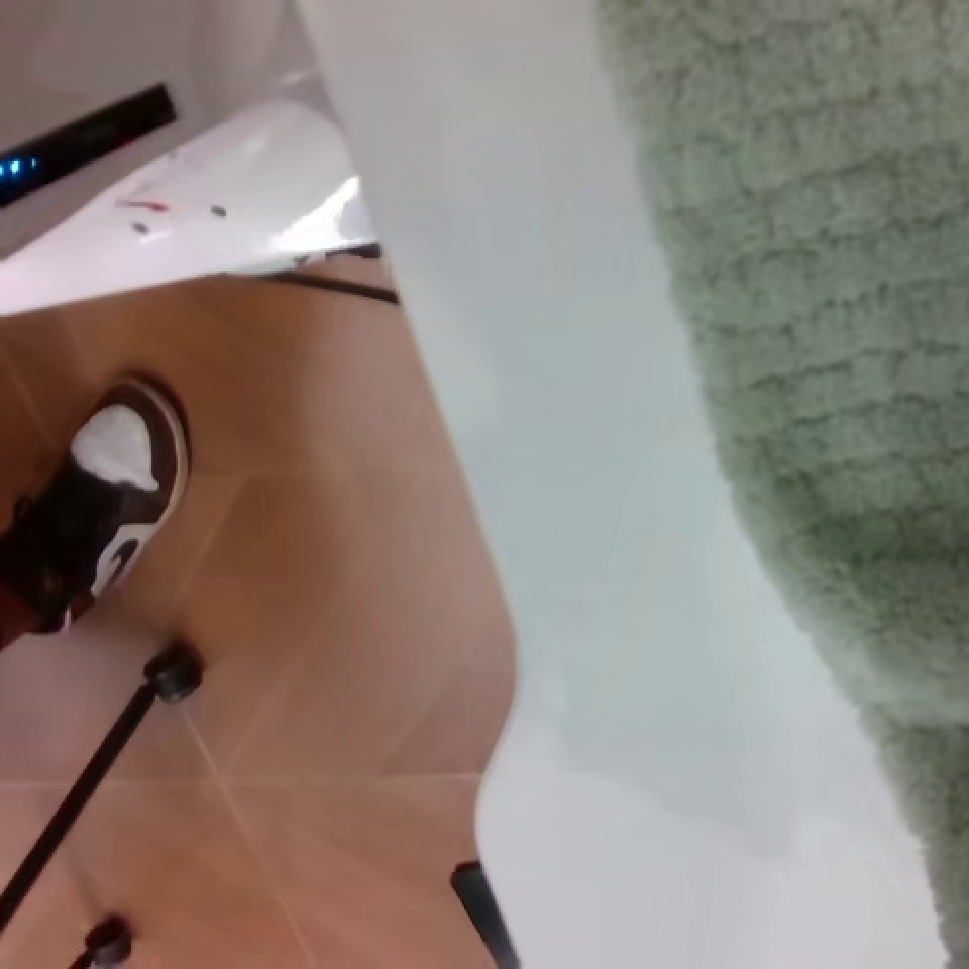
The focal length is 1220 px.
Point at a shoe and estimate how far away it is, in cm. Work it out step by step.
Location: (101, 495)
Opposite edges: (26, 598), (176, 405)
Size in pixels = sqrt((176 - 26)**2 + (598 - 405)**2) = 244 px
Real size ~ 23.2 cm
Depth = focal length * real size / size in pixels = 1220 * 23.2 / 244 = 116.0 cm
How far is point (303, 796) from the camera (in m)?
1.328
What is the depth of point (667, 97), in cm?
15.4
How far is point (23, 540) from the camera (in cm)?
116.0
